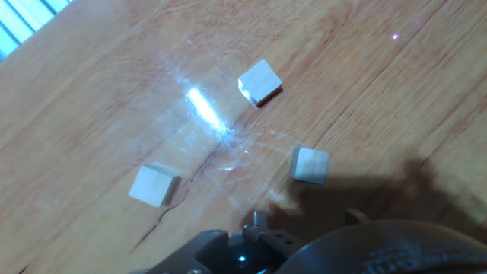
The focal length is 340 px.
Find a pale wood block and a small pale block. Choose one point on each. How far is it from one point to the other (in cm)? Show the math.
Pale wood block: at (154, 182), depth: about 31.1 cm
Small pale block: at (259, 82), depth: about 31.6 cm
Offset across the image: about 13.2 cm
Depth offset = 31.6 - 31.1 = 0.5 cm
Distance = sqrt(offset across the image^2 + depth offset^2) = sqrt(13.2^2 + 0.5^2) = 13.2 cm
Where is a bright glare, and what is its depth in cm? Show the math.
Position in the image: (205, 110)
Opposite edges: (189, 89), (222, 133)
Size in pixels = sqrt((222 - 189)^2 + (133 - 89)^2) = 55 px
True size: about 5.5 cm
Depth = focal length * true size / size in pixels = 340 * 5.5 / 55 = 34.0 cm
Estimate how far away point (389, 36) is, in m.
0.351
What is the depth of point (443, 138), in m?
0.349
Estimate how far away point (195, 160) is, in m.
0.343
